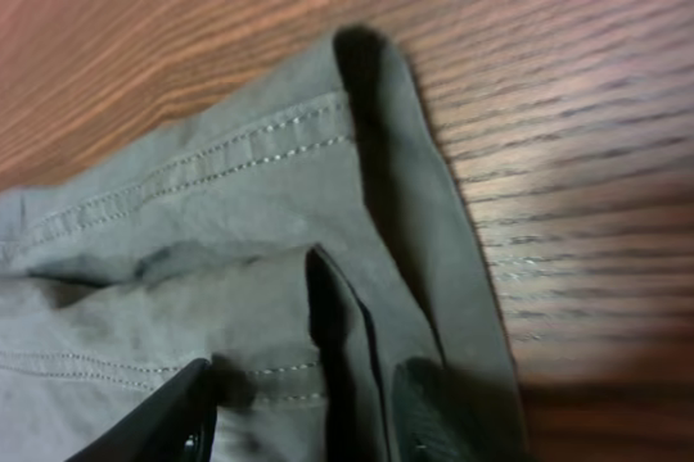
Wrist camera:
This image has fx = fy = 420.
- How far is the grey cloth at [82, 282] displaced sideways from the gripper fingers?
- Left 86mm.
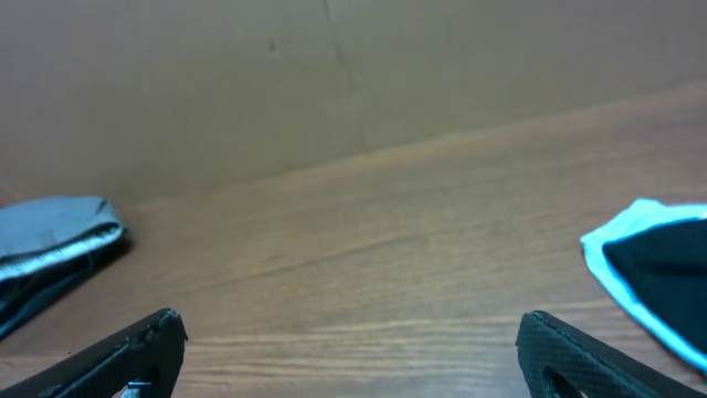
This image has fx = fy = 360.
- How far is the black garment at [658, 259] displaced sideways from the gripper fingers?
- Right 234mm.
